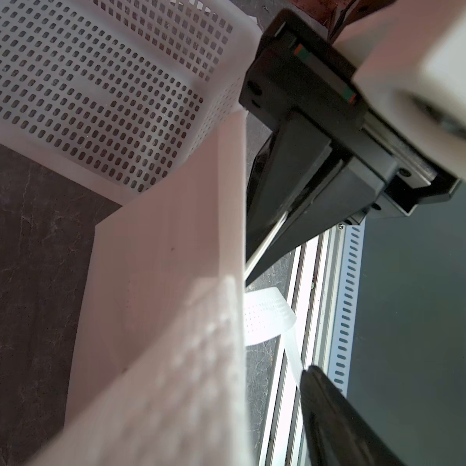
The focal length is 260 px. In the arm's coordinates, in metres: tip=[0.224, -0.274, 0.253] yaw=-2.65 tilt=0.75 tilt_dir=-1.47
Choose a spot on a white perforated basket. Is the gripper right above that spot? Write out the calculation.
White perforated basket: pixel (101, 86)
Where the gripper would land: (155, 317)
Error right in the picture ≈ -0.081 m
Error up in the picture ≈ 0.272 m
Picture right, in the arm's axes = (cos(yaw), sin(yaw)) = (cos(-2.65), sin(-2.65)) = (-0.882, -0.472)
Picture up, in the arm's axes = (-sin(yaw), cos(yaw)) = (0.472, -0.882)
Move = error right × picture right + error up × picture up = -0.081 × (-0.882, -0.472) + 0.272 × (0.472, -0.882) = (0.200, -0.202) m
Target = tip + move = (0.224, -0.274) + (0.200, -0.202) = (0.424, -0.476) m
Distance to move = √(0.200² + (-0.202)²) = 0.284 m
Lined up (within 0.02 m)? 0.284 ≥ 0.02, so no
